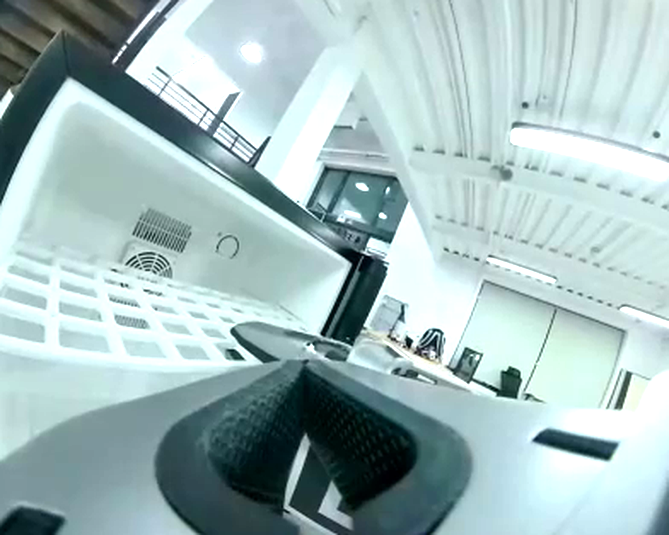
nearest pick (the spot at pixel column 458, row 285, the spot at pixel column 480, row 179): spot at pixel column 480, row 179
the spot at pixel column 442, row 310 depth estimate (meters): 5.63
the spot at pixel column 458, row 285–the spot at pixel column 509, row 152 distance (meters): 4.01
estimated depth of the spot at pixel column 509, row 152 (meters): 2.02
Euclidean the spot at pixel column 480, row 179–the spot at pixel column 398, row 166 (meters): 0.88
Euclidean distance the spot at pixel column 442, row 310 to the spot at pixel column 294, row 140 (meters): 5.36
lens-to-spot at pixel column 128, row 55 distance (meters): 1.38
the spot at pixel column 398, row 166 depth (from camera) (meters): 2.74
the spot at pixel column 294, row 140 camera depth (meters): 1.25
